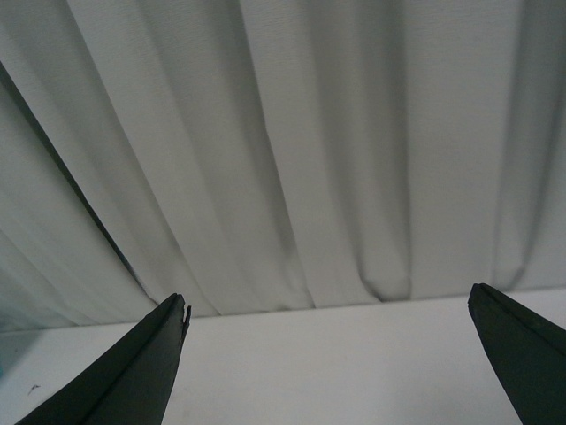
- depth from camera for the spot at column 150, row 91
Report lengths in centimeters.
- 31.8 cm
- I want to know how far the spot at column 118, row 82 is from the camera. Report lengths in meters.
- 0.316 m
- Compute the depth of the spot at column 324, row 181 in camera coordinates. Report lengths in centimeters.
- 36.3 cm
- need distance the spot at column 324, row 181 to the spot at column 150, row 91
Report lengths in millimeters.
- 185 mm
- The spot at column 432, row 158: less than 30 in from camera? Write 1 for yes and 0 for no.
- 1
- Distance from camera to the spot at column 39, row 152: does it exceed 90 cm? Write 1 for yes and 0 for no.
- 0
